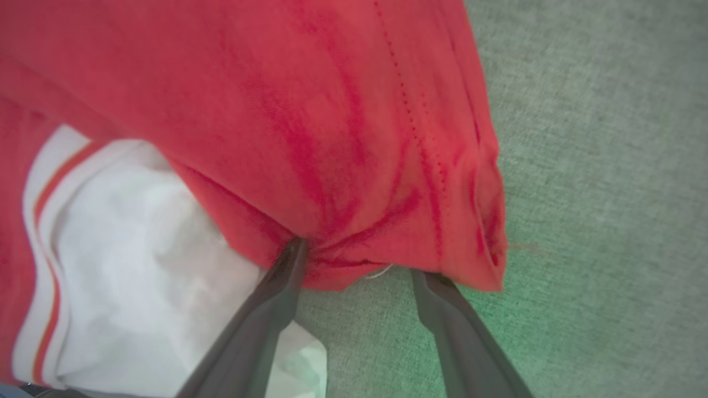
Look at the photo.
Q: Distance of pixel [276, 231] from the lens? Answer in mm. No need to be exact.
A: 98 millimeters.
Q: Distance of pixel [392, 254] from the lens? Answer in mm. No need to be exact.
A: 88 millimeters.
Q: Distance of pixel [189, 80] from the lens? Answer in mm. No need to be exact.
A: 83 millimeters.
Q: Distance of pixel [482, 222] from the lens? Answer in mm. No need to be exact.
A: 85 millimeters.
